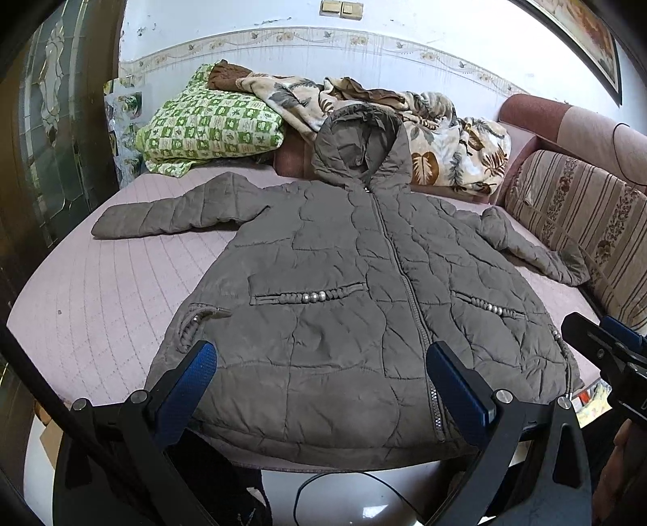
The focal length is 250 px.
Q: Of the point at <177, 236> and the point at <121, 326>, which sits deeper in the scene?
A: point at <177, 236>
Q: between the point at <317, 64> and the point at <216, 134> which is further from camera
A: point at <317, 64>
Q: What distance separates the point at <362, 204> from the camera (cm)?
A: 52.7
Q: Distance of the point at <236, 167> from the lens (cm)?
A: 71.6
